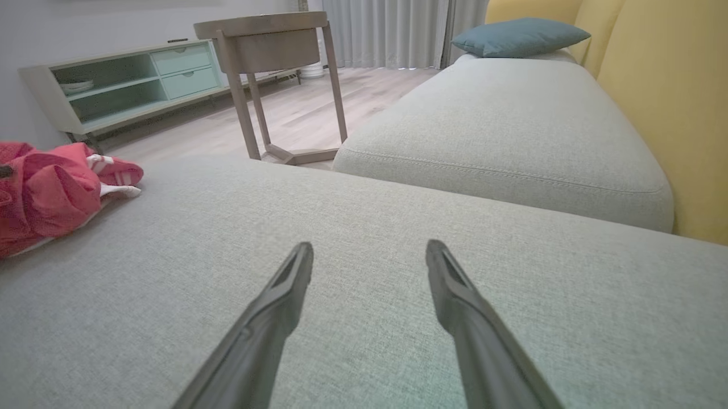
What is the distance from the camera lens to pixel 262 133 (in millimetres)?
1372

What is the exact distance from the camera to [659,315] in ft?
0.523

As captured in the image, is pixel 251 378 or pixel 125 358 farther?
pixel 125 358

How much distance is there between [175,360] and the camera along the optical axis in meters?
0.160

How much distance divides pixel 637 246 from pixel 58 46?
2.693 meters

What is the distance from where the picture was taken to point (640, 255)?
20.8cm

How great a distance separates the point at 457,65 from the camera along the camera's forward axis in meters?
1.144

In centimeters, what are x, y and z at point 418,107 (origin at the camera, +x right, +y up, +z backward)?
(12.0, 26.9, -62.3)

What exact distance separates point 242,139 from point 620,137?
1713 millimetres

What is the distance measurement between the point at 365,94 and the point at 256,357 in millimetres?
2584

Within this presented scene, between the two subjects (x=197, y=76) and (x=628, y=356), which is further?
(x=197, y=76)

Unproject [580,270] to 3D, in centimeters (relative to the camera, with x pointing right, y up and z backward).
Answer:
(15.3, -3.1, -19.4)

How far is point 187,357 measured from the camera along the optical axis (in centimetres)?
16.0

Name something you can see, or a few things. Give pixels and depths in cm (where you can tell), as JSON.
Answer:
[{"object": "yellow backrest", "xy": [677, 102]}, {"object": "garment", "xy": [52, 193], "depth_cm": 24.5}, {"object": "wooden side table", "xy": [268, 67]}]

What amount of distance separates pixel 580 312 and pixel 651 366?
3.9cm

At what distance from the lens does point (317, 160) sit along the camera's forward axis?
132.2 centimetres

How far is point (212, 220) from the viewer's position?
0.281m

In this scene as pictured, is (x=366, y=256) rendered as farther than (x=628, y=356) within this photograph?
Yes
